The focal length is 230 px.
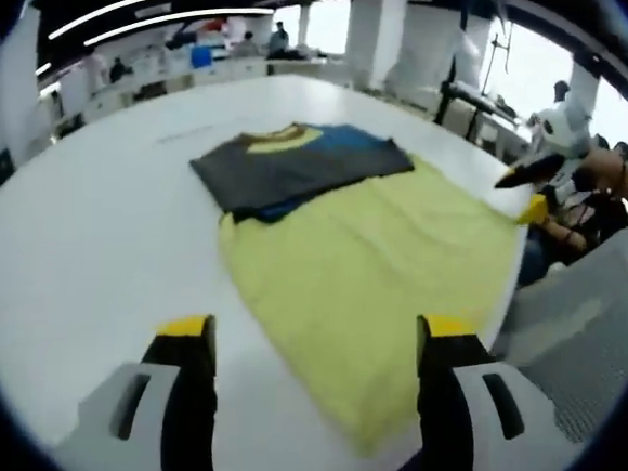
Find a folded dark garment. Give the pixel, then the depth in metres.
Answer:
[300,167], 0.296 metres

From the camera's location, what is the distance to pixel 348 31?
3.238m

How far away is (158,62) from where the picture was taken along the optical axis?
1.278 meters

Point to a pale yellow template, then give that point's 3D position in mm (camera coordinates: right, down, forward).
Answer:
(376, 279), at (52, 38, 187)

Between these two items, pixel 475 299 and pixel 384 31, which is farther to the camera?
pixel 384 31

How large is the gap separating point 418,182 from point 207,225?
28.7cm

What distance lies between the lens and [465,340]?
3.09 inches

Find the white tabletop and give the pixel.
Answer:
(89, 248)

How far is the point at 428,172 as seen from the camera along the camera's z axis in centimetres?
33.8

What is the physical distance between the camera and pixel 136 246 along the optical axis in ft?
0.600

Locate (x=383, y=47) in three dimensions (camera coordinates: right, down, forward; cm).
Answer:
(128.8, -339.9, 299.3)

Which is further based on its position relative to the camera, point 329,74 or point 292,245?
point 329,74

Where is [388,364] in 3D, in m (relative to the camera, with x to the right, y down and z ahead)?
(0.051, 0.091, 0.137)

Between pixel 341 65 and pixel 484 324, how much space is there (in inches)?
111.12

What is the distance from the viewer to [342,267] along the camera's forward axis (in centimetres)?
19.4

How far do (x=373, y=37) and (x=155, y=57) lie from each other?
11.974 feet

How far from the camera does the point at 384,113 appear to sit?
58.4 centimetres

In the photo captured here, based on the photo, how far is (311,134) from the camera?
0.384 meters

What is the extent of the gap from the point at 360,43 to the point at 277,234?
4810 mm

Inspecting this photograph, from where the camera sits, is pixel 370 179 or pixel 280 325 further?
pixel 370 179
